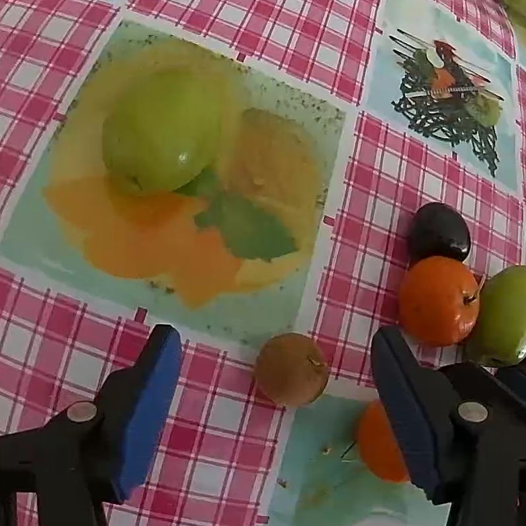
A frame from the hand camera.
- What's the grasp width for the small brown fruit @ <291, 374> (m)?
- 0.023 meters
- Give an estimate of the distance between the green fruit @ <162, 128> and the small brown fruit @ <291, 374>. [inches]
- 3.4 inches
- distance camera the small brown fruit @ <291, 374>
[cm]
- 12.3 centimeters
